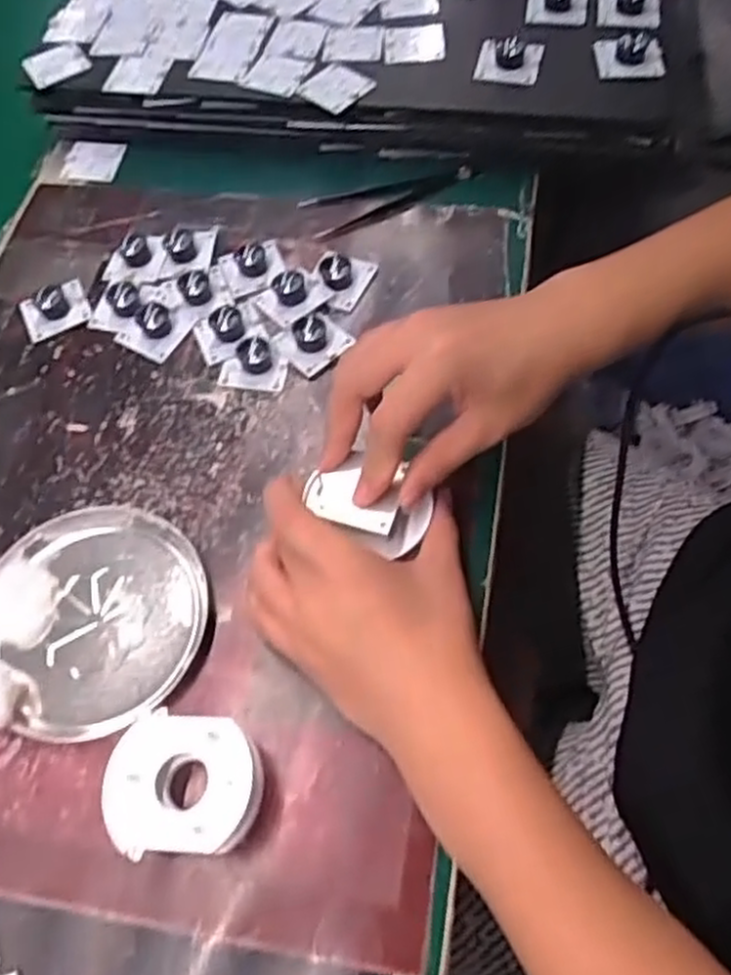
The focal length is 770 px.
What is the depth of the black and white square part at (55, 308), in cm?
53.2
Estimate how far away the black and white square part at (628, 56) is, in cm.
55.1
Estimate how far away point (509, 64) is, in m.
0.55
